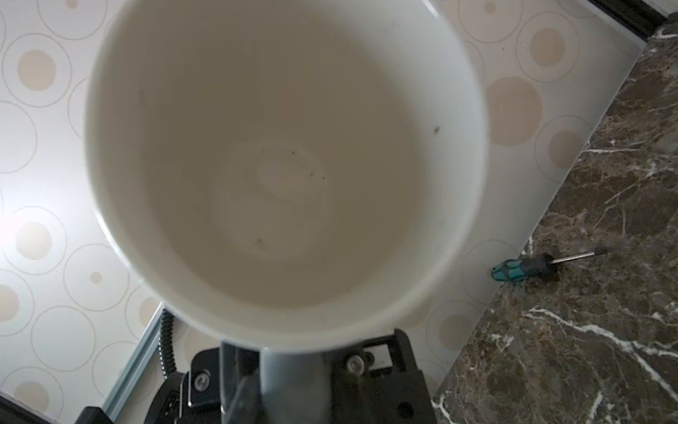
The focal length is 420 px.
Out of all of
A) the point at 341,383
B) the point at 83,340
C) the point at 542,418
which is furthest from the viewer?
the point at 83,340

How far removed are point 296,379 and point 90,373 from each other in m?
0.759

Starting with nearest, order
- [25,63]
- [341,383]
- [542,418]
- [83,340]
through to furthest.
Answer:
[341,383], [542,418], [25,63], [83,340]

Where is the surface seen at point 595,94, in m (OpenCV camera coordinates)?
(0.416, -0.184, 0.713)

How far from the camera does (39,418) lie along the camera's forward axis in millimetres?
696

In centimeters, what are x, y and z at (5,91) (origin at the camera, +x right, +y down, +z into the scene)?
(-51.5, -17.2, 59.0)

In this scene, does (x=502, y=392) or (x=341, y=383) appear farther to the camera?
(x=502, y=392)

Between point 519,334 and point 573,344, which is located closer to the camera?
point 573,344

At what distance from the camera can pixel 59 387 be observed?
0.693 meters

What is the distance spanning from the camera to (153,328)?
67.0 cm

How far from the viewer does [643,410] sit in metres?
0.432

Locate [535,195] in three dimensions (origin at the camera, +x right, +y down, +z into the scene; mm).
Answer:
(321, -29, 733)

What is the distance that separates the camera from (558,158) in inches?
28.59

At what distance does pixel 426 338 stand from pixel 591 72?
0.490m

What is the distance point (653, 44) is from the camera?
630mm

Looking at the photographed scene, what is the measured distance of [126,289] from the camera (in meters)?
0.675

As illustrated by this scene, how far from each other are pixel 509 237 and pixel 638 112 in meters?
0.251

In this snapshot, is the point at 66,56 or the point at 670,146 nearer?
the point at 670,146

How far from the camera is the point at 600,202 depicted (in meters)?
0.584

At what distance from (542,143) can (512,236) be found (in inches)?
5.96

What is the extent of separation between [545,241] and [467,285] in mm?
153

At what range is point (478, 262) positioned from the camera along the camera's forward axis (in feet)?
2.436

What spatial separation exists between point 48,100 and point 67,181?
0.122m
